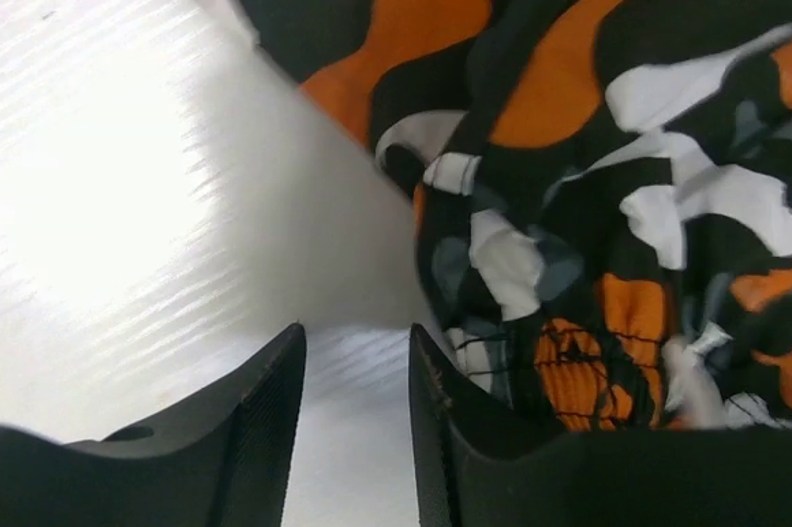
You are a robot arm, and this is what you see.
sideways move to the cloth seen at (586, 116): right by 4.3 centimetres
